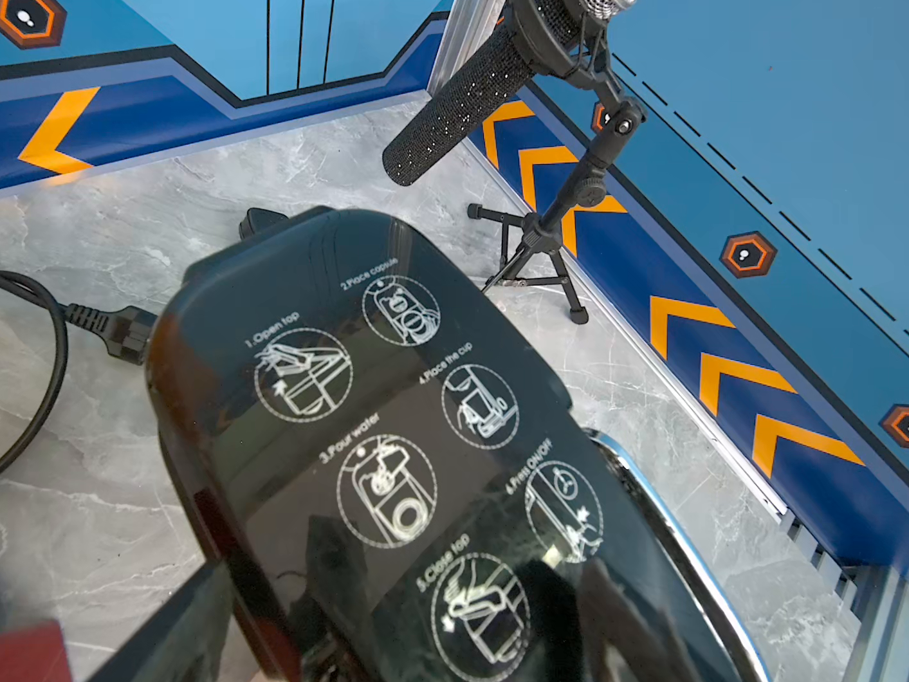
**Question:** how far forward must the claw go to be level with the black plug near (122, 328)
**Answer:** Roughly 0.213 meters.

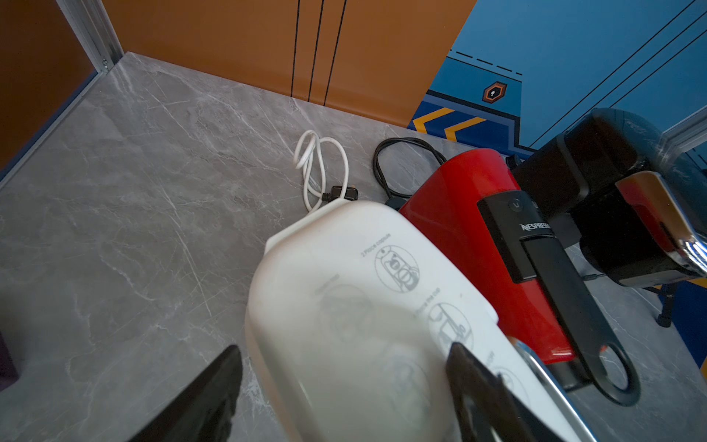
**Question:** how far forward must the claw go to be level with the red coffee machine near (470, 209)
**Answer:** Roughly 0.151 meters.

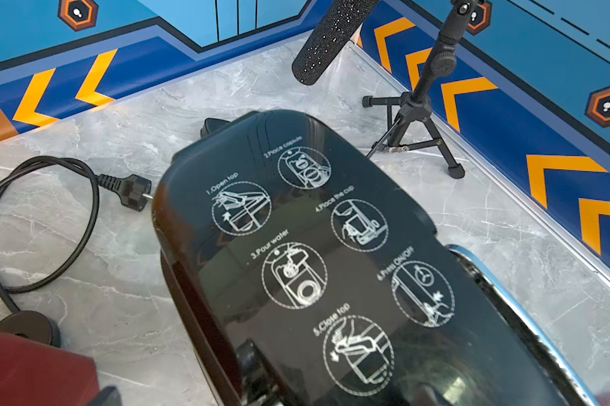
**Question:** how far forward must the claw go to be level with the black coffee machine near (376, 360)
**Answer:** Roughly 0.009 meters.

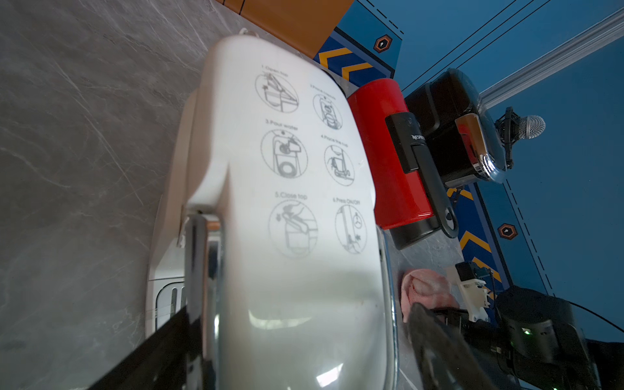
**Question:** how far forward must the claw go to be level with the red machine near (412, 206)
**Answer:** Roughly 0.158 meters.

